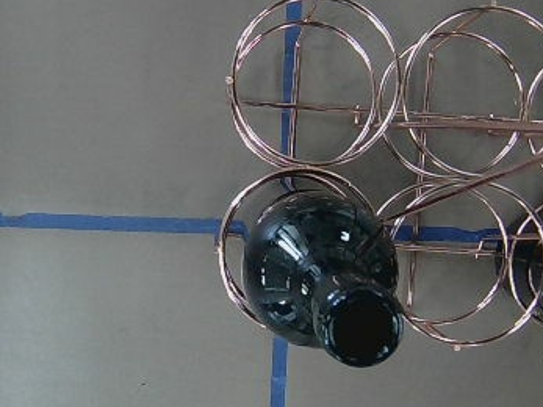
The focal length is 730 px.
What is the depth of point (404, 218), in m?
0.483
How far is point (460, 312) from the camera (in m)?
0.493
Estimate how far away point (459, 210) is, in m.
0.486
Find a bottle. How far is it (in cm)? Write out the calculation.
Position in the image: (310, 240)
Edges: (302, 345), (357, 205)
Span in pixels = √((357 - 302)² + (345 - 205)²) = 150 px
Physical span ≈ 6.8 cm
Depth = focal length × physical span / span in pixels = 730 × 6.8 / 150 = 33.1 cm
